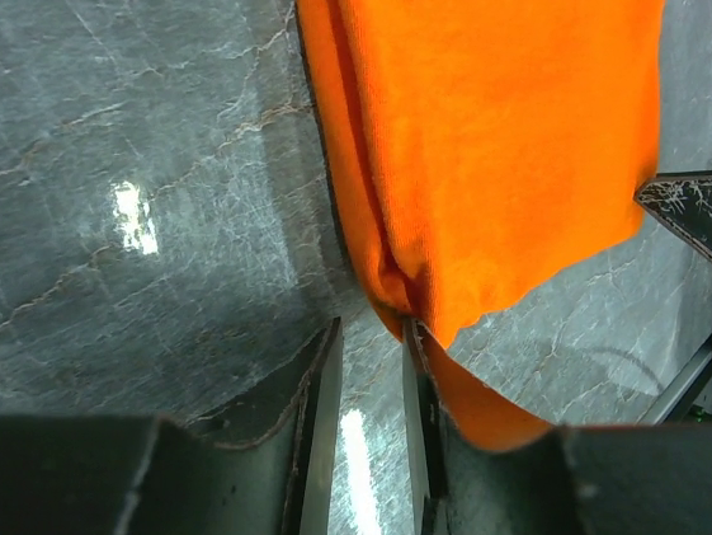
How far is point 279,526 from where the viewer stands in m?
0.066

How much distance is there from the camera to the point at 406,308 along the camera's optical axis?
0.488 feet

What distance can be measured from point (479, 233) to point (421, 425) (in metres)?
0.083

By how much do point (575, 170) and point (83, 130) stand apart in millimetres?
170

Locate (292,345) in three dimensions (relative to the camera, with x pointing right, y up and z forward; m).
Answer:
(-0.018, -0.022, 0.144)

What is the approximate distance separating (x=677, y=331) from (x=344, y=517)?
0.349m

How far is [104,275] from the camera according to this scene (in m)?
0.109

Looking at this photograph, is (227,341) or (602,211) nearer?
(227,341)

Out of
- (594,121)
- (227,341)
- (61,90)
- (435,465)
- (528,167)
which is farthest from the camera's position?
(594,121)

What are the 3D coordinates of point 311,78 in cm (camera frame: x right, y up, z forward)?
(-1.2, 5.0, 13.2)

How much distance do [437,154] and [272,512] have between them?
110 mm

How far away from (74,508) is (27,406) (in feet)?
0.293

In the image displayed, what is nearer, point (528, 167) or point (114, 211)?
point (114, 211)

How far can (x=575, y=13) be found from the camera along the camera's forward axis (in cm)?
17.8

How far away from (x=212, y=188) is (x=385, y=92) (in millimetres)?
51

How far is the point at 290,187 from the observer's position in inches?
5.33

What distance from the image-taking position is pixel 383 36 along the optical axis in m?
0.128

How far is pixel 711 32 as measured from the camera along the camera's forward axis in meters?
0.336

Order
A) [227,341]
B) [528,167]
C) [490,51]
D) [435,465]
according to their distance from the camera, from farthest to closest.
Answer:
1. [528,167]
2. [490,51]
3. [227,341]
4. [435,465]

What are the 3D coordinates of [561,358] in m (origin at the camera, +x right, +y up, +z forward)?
(0.110, -0.049, 0.261)

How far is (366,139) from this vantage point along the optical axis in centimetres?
13.3

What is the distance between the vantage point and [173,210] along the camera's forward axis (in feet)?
0.382

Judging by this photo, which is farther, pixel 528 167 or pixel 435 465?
pixel 528 167
